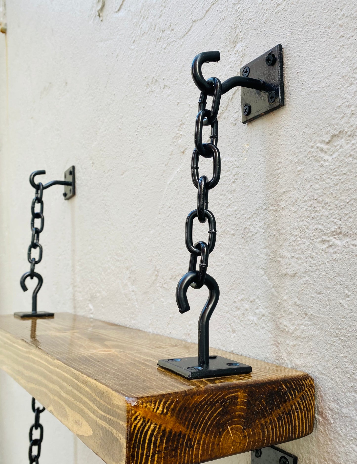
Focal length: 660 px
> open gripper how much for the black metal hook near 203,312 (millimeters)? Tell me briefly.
It's about 33 millimeters across.
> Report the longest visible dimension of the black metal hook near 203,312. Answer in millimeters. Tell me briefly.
It comes to about 85 millimeters.
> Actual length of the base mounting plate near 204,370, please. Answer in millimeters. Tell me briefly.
My estimate is 83 millimeters.
